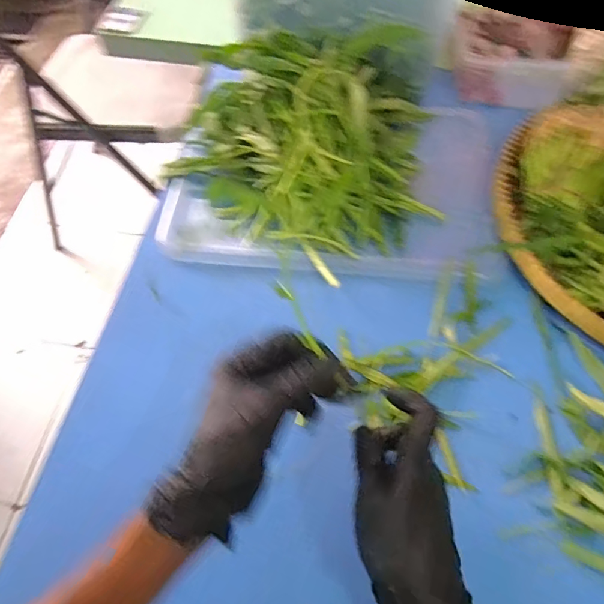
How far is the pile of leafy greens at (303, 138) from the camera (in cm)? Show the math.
Endpoints: (164, 168), (417, 168)
Real size: about 28.7 cm
Size in the image = 417 - 164 = 253 px
Focal length: about 460 px
Depth = focal length * real size / size in the image = 460 * 28.7 / 253 = 52.2 cm
